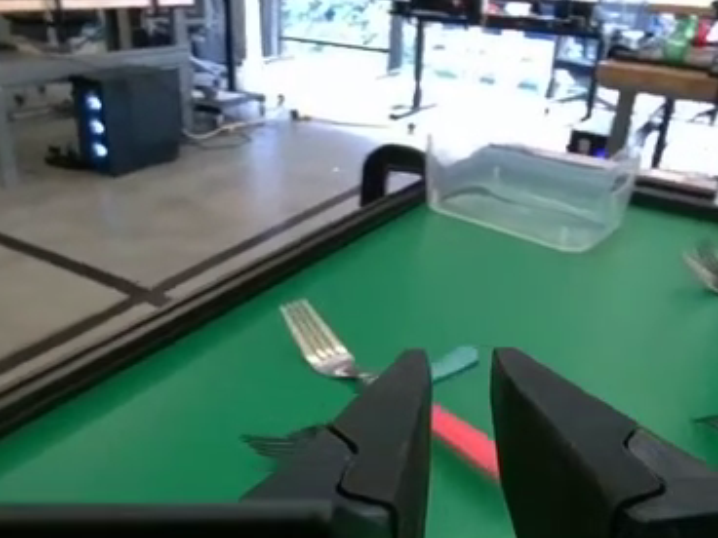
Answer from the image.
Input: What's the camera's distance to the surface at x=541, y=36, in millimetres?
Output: 3790 millimetres
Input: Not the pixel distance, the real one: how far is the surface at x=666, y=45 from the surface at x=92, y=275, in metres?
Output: 2.100 metres
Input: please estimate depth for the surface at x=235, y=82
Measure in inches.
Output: 178.4 inches
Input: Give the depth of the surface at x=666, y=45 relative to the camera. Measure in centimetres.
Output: 198.4 centimetres
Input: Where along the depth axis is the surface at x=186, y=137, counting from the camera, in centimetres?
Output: 373.4 centimetres
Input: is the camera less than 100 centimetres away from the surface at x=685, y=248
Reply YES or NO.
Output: YES
